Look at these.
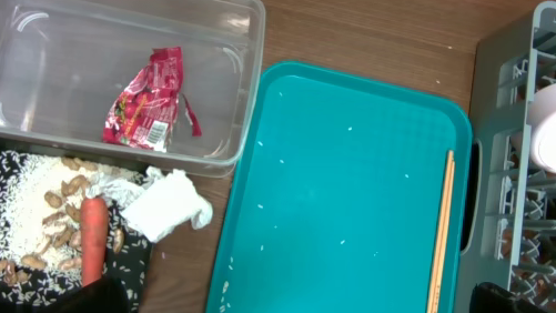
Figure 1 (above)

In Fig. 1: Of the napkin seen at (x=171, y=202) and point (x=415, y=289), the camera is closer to the napkin seen at (x=171, y=202).
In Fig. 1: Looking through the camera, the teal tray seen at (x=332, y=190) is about 46 cm away.
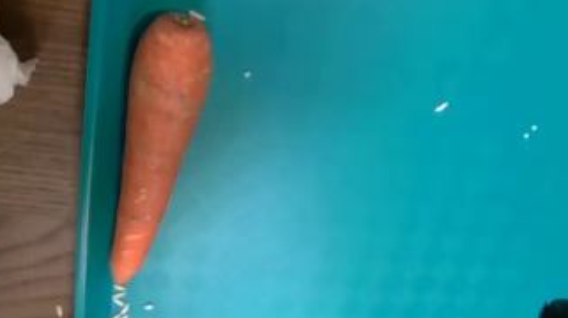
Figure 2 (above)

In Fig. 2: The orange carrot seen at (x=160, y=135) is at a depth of 22 cm.
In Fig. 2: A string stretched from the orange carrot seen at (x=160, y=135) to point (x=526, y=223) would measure 19 cm.
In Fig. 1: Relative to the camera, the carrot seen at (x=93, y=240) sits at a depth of 40 cm.
